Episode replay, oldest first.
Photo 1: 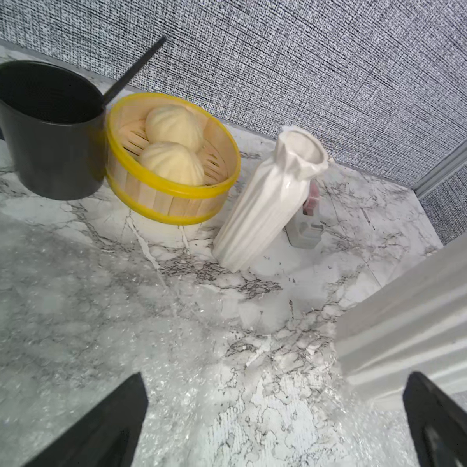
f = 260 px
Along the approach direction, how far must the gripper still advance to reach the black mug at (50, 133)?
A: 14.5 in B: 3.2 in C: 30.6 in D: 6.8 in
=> D: 6.8 in
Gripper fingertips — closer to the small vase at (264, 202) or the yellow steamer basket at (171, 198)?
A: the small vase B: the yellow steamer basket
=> A: the small vase
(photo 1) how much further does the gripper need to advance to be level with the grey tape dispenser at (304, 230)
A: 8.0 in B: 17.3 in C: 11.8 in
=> C: 11.8 in
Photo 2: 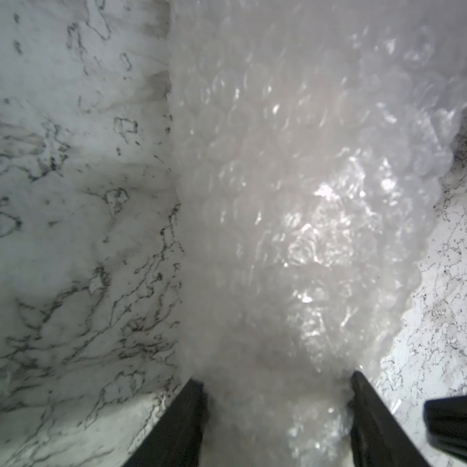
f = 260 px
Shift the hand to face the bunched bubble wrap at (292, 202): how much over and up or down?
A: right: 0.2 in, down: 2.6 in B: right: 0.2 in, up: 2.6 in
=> B: right: 0.2 in, up: 2.6 in
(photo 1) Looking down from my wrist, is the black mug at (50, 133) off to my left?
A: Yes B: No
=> A: Yes
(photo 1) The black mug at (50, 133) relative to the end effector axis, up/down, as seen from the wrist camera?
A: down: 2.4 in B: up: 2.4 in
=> B: up: 2.4 in
